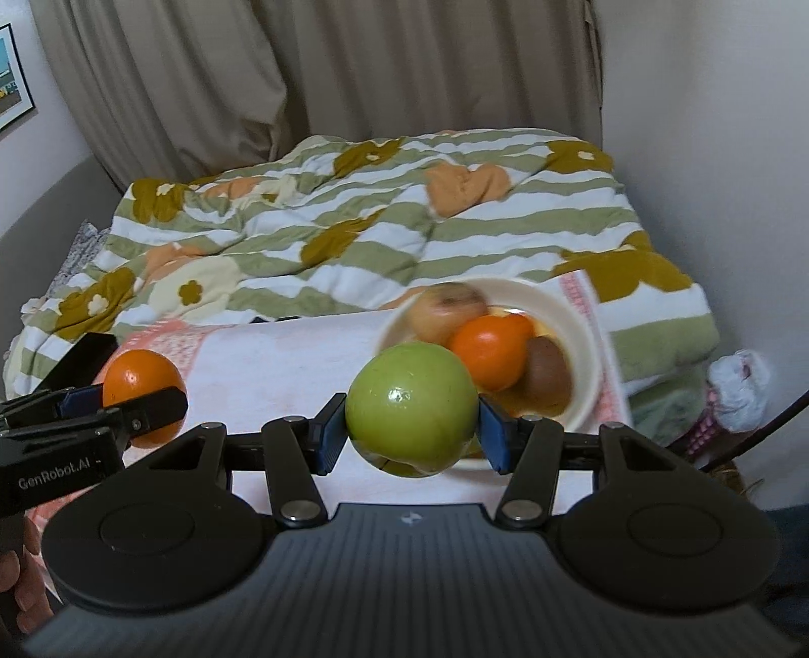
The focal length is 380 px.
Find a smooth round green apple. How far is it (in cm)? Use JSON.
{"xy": [411, 405], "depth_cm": 11.4}
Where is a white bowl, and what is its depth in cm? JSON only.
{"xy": [563, 321], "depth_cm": 33.9}
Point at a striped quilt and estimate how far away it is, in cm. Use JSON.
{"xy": [335, 227], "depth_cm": 87.5}
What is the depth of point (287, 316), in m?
0.67
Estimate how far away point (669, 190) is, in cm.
77.1
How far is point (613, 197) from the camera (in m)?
0.76
